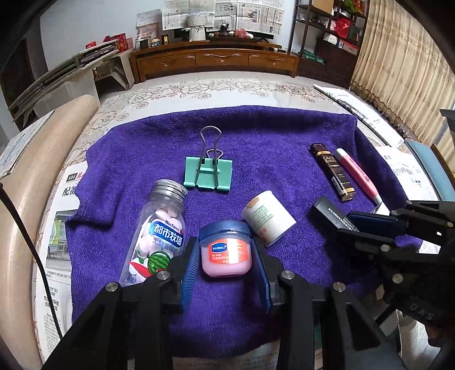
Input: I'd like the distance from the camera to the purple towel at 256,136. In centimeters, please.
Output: 20 centimeters
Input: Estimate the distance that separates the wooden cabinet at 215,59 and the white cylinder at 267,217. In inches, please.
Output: 76 inches
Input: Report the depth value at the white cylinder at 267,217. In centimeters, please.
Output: 11 centimeters
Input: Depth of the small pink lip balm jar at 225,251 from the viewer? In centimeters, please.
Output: 11 centimeters
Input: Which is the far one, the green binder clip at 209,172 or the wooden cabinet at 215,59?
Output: The wooden cabinet
